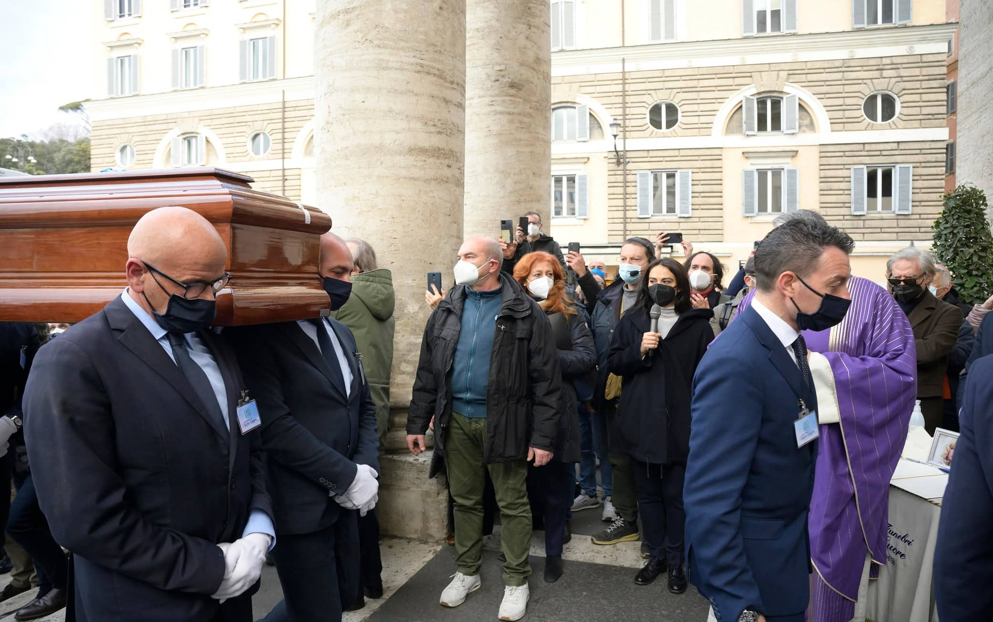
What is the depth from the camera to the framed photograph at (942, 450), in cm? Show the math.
Opposite edges: (948, 430), (937, 467)
Physical span across the line of sight: about 20.2 cm
Span in pixels = sqrt((948 - 937)^2 + (467 - 430)^2) = 39 px
Focal length: about 690 px
Distance = focal length * physical span / span in pixels = 690 * 20.2 / 39 = 357.4 cm
